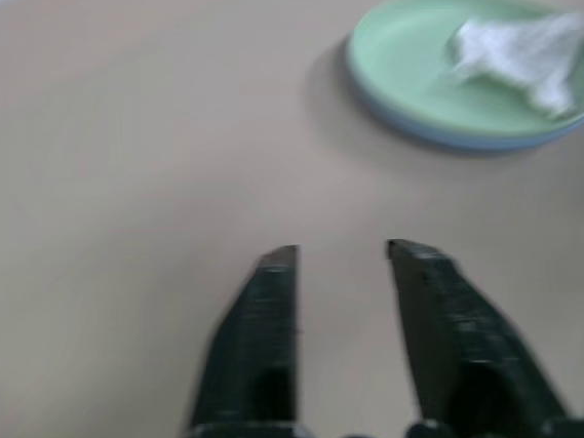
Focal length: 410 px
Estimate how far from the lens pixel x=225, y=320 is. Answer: 7.2cm
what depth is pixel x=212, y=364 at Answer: 6.5cm
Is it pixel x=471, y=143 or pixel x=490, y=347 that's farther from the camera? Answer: pixel x=471, y=143
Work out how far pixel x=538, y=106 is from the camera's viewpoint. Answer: 28.3cm
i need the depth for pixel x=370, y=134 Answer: 29.6cm
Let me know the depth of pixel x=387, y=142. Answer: 29.0cm
